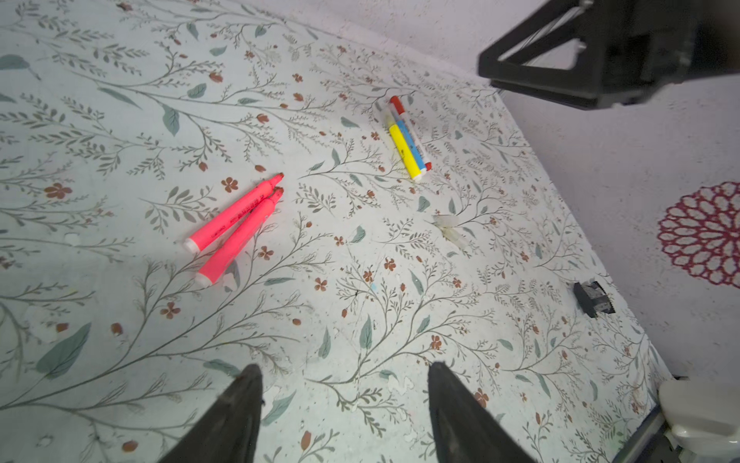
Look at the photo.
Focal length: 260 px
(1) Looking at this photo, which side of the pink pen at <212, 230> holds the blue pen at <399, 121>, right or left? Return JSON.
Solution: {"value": "right"}
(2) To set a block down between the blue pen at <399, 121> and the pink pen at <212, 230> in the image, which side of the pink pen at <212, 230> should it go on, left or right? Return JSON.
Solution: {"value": "right"}
